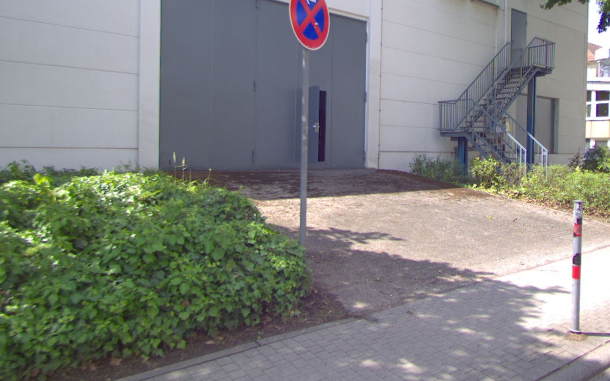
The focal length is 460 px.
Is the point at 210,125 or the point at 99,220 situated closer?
the point at 99,220

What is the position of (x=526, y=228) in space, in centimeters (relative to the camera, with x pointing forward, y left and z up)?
(715, -351, -58)

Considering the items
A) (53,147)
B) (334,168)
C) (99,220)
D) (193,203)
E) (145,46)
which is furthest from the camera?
(334,168)

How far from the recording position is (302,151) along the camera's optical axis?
474 inches

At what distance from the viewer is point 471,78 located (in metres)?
15.6

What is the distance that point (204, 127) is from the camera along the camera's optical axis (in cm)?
1064

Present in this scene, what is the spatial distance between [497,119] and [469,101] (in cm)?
171

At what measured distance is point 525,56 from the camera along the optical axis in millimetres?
16765

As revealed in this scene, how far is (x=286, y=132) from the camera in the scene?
11.8 m

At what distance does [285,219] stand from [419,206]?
2.75 m

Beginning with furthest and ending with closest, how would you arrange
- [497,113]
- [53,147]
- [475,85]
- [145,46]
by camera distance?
[475,85]
[497,113]
[145,46]
[53,147]

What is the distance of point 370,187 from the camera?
9577 mm

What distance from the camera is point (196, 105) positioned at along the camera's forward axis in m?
10.5

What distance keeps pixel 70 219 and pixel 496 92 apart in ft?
49.1

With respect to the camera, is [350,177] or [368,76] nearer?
[350,177]

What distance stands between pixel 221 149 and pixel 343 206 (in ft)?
14.1

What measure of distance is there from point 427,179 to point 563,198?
120 inches

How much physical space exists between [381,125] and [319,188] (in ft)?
16.9

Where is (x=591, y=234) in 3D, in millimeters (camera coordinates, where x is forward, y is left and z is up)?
(6986, -4467, -661)

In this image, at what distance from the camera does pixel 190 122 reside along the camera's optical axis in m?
10.4

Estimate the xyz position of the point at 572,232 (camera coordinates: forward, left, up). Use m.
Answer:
(7.03, -4.18, -0.63)

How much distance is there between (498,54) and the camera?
52.9 feet

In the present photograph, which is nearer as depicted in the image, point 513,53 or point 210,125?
point 210,125
